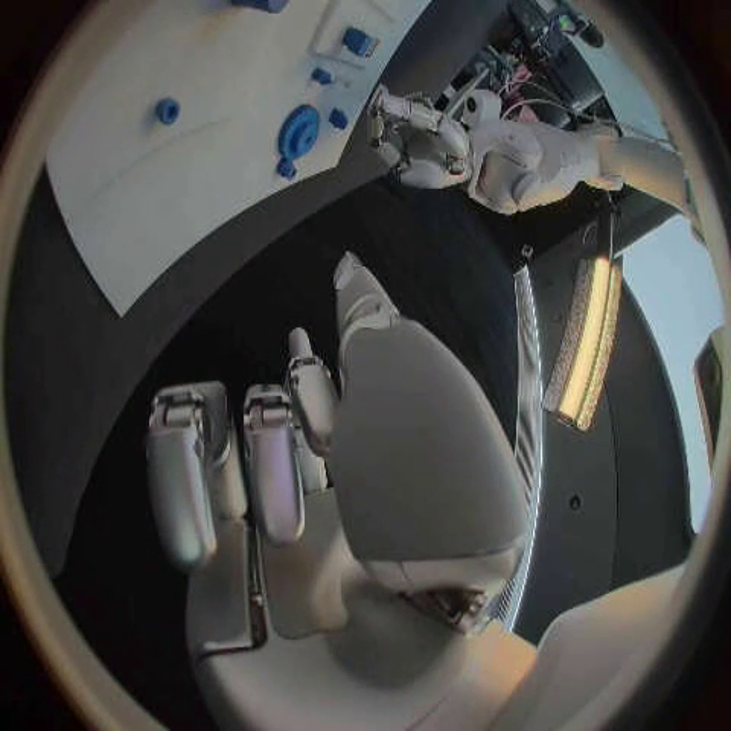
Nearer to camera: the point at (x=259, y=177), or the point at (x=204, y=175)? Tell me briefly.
the point at (x=204, y=175)
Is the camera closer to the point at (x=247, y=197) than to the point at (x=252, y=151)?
No.
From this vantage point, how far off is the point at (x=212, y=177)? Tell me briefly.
Maybe 134 mm.
